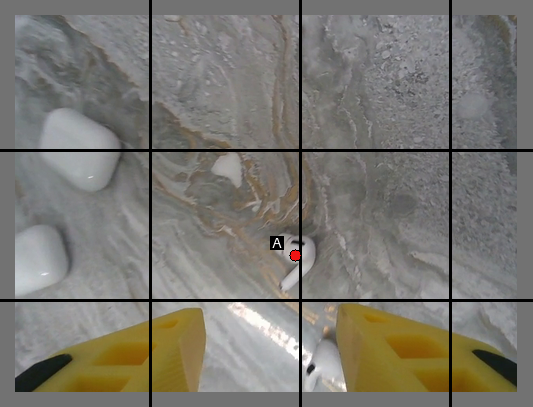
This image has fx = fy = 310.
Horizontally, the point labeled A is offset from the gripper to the right.
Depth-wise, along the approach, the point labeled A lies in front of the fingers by 61 mm.
